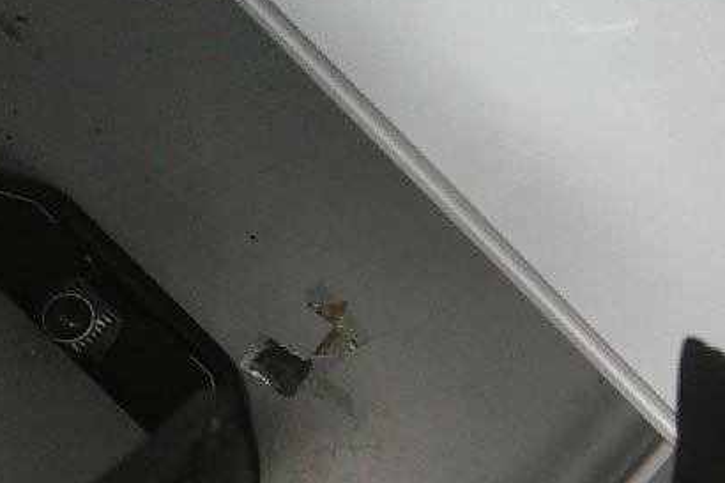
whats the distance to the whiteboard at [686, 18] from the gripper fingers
About 24.9 cm
